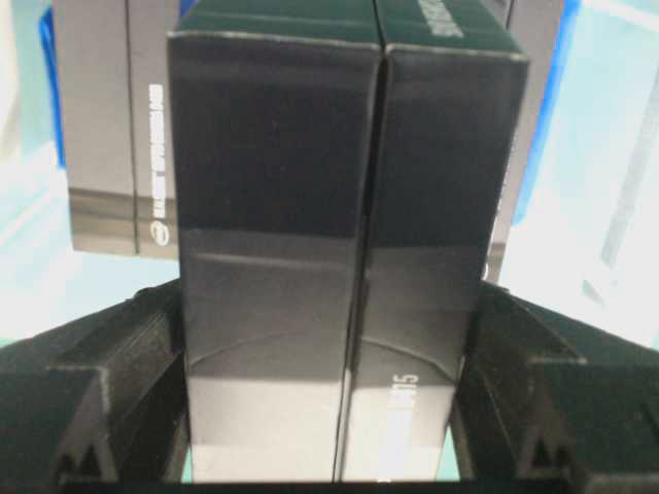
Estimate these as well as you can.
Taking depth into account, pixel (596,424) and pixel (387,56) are 0.053 meters apart.
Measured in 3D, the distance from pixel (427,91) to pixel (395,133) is 0.007 meters.
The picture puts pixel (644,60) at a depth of 0.357 meters.
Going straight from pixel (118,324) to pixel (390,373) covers 0.047 meters.
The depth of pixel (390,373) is 0.118 meters.
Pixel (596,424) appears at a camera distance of 0.079 meters.
